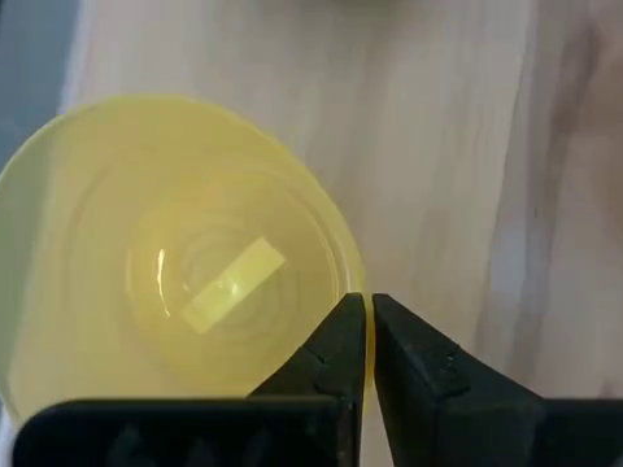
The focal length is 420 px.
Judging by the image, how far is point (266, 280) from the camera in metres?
0.160

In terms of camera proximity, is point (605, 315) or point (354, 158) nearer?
point (354, 158)

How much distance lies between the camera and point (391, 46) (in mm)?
174

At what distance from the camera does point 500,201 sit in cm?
20.6

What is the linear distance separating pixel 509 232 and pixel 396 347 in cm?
15.4

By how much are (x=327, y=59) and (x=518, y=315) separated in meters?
0.151

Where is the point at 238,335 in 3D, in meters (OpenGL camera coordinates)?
(-0.028, -0.039, -0.163)

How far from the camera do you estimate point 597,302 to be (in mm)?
196

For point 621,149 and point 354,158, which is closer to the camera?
point 354,158

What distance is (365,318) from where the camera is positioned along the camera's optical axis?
0.294 feet

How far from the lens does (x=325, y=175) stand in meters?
0.177

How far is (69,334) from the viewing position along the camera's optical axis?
0.531 ft

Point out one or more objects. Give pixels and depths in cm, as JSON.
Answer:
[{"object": "pale yellow bowl", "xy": [157, 260], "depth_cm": 16.5}]

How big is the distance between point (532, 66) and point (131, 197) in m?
0.198

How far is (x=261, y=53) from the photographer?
7.23 inches

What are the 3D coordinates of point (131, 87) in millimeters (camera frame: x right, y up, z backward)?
(-81, 66, -194)

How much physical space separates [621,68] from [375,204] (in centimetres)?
14.6
